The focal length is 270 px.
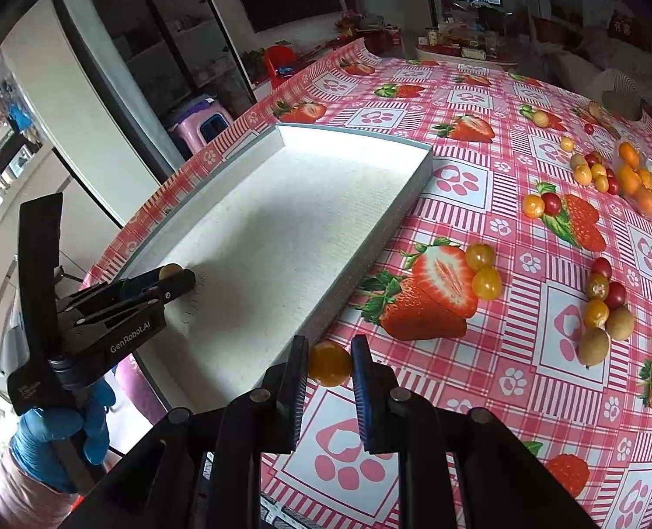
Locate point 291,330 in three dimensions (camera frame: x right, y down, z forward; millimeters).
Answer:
(-24, 45, 180)

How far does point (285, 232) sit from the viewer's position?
0.234 m

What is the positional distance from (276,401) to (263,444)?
0.050ft

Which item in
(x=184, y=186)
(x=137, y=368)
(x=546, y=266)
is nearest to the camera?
(x=546, y=266)

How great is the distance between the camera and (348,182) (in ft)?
0.835

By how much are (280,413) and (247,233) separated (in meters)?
0.200

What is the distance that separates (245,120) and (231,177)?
0.106 meters

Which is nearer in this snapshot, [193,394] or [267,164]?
[193,394]

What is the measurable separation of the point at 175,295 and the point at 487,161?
1.072ft

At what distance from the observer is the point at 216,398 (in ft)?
0.530

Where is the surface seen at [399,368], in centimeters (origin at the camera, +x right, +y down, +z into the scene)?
(4.5, 6.3, 15.0)

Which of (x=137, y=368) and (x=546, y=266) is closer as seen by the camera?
(x=546, y=266)

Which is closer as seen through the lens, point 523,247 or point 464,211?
point 523,247

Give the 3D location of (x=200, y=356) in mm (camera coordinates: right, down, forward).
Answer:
(-97, 70, 182)

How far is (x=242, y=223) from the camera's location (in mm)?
256

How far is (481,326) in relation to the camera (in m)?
0.151

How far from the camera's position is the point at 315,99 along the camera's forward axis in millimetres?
409

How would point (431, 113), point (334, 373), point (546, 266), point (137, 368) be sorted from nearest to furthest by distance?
point (334, 373), point (546, 266), point (137, 368), point (431, 113)

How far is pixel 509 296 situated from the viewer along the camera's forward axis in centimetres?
15.5

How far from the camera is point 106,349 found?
0.334 feet

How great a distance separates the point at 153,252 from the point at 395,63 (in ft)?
2.085

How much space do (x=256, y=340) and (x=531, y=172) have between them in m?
0.312

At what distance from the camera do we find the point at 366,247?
0.562 feet
